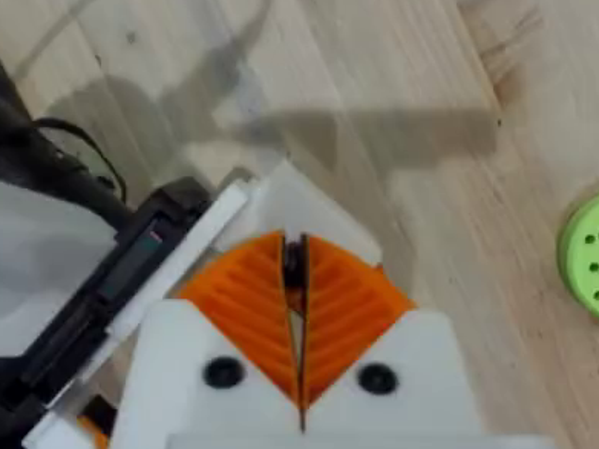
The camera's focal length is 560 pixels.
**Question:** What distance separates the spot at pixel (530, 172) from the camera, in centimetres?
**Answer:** ~37.6 centimetres

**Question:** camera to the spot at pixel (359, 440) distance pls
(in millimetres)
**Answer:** ~103 millimetres

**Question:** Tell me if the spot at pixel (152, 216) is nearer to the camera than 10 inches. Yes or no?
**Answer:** Yes

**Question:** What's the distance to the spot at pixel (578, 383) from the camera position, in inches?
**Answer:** ~15.7 inches

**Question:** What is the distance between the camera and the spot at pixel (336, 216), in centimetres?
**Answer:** ~20.5 centimetres

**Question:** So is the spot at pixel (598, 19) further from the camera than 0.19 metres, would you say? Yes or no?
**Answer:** Yes

